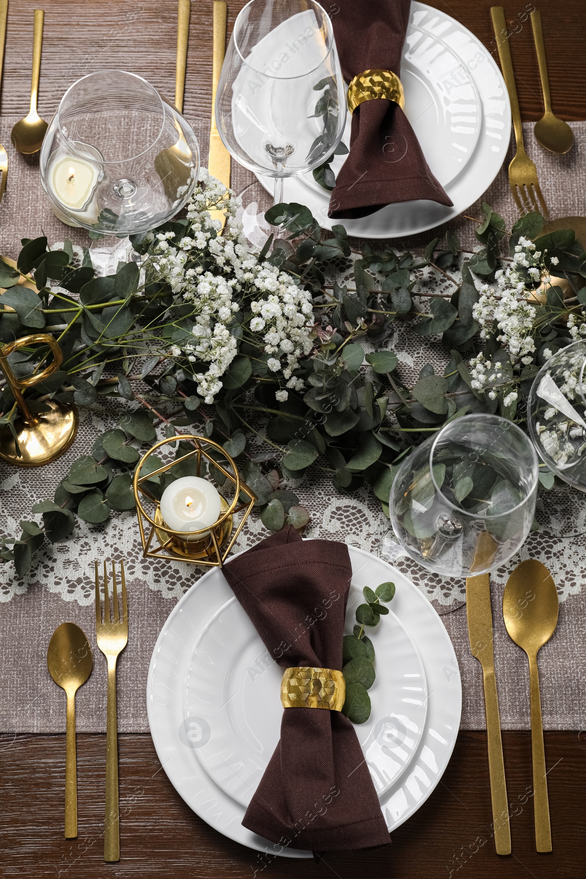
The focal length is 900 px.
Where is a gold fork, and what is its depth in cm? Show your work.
Pixel: (111, 651)
Edges: (111, 564), (111, 860)
Span in the image = 860 - 564 = 296 px
Physical span ≈ 21.3 cm
Distance from the camera = focal length * physical span / span in the image = 900 * 21.3 / 296 = 64.8 cm
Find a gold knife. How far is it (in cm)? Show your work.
Pixel: (489, 679)
Edges: (481, 534), (503, 853)
Span in the image = sqrt((503 - 481)^2 + (853 - 534)^2) = 320 px
Physical span ≈ 23.4 cm
Distance from the camera = focal length * physical span / span in the image = 900 * 23.4 / 320 = 65.8 cm
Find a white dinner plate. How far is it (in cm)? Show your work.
Pixel: (199, 731)
Edges: (149, 718), (460, 686)
Span in the image = sqrt((460 - 149)^2 + (718 - 686)^2) = 313 px
Physical span ≈ 22.1 cm
Distance from the camera = focal length * physical span / span in the image = 900 * 22.1 / 313 = 63.5 cm
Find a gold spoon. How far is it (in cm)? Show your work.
Pixel: (531, 637)
Edges: (529, 558), (542, 851)
Span in the image = sqrt((542 - 529)^2 + (851 - 558)^2) = 293 px
Physical span ≈ 22.1 cm
Distance from the camera = focal length * physical span / span in the image = 900 * 22.1 / 293 = 67.9 cm
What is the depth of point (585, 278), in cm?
70.0
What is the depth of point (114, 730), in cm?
64.8
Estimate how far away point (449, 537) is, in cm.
59.1
